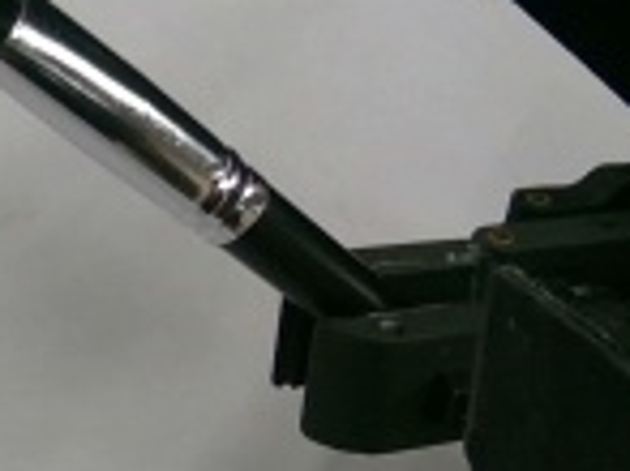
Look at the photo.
The spot at pixel [32, 237] lies at roughly 0.232 m from the camera.
Of the spot at pixel [572, 177] and the spot at pixel [465, 229], the one sitting further away is the spot at pixel [572, 177].
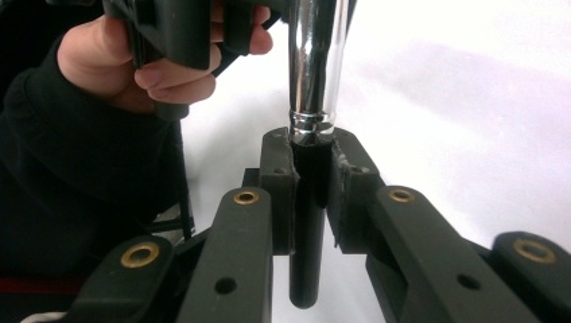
The spot at pixel [323, 146] lies at roughly 0.091 m from the camera.
Of the spot at pixel [525, 113] and the spot at pixel [61, 288], the one sitting further away is the spot at pixel [61, 288].
